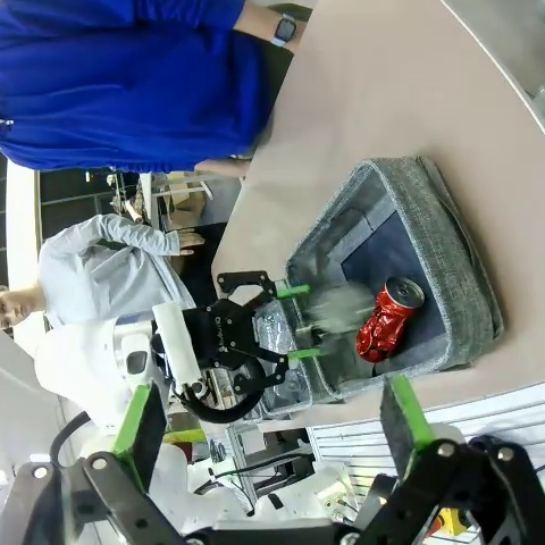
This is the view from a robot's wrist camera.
Of the pair the red can and the basket, the one farther out is the red can.
The physical width of the red can comes out to 45 millimeters.
The actual distance between the red can at pixel (386, 317) and the basket at pixel (454, 243) is close to 144 millimeters.
